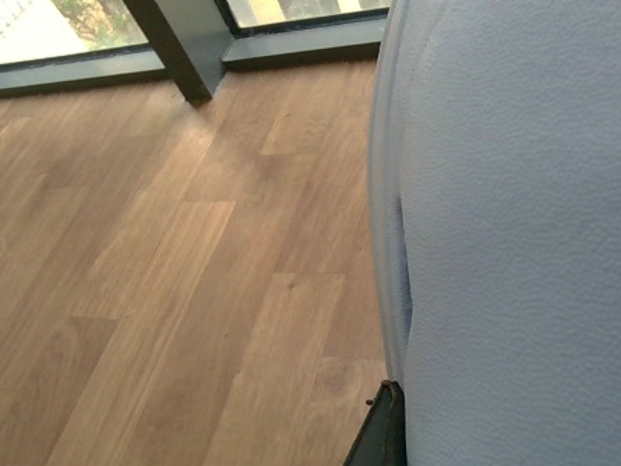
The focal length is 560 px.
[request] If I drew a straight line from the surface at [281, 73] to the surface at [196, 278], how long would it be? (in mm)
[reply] 545 mm
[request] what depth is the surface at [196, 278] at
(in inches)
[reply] 36.9 in
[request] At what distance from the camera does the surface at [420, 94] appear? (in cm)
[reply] 8.2 cm
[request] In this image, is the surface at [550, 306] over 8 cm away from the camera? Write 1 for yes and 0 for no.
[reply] 0
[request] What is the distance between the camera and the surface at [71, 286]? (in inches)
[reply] 41.0 in
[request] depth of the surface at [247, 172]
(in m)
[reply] 1.072 m
